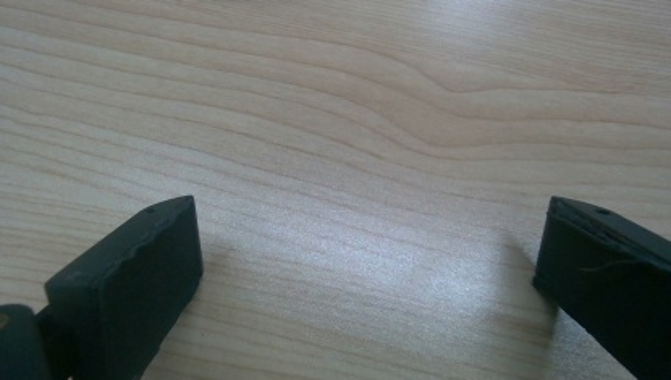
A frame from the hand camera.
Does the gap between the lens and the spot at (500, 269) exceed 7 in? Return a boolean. False
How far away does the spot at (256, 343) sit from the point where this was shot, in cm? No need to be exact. Roughly 9 cm from the viewpoint.
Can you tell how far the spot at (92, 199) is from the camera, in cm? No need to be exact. The camera is 11 cm from the spot at (92, 199).
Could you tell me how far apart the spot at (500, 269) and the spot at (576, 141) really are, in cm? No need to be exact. About 5 cm.
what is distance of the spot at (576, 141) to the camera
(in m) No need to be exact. Close to 0.12 m.
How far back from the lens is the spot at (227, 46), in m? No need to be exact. The camera is 0.14 m from the spot at (227, 46).
